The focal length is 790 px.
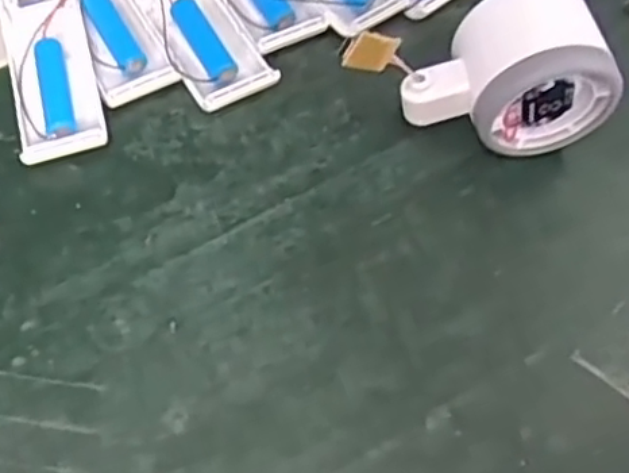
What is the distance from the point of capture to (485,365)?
1.065ft

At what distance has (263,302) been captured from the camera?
1.080 ft

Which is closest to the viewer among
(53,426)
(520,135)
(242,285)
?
(53,426)

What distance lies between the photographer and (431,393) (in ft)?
1.037

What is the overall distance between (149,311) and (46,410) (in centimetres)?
5.7

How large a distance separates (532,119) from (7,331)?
0.242 m

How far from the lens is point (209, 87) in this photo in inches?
14.99

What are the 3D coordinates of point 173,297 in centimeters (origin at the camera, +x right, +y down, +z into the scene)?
(-5.9, 2.6, 32.6)

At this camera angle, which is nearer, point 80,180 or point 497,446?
point 497,446

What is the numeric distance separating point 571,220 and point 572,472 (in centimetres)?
11.2

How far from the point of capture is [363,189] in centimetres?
36.3

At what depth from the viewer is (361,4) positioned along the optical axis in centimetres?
40.9

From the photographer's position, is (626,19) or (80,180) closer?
(80,180)

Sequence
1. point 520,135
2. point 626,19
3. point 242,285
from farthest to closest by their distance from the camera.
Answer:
point 626,19
point 520,135
point 242,285

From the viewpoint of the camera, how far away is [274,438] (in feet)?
0.983

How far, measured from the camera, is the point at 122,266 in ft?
1.086

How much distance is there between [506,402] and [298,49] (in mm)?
196

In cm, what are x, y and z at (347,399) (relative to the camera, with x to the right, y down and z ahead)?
(1.3, 6.3, 31.0)

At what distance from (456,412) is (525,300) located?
0.199 ft

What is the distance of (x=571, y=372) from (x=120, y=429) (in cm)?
17.9

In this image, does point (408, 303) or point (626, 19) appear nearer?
point (408, 303)

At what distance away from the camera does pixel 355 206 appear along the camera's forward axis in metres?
0.359

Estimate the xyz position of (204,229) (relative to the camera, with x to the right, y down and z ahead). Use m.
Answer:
(-0.048, -0.003, 0.346)
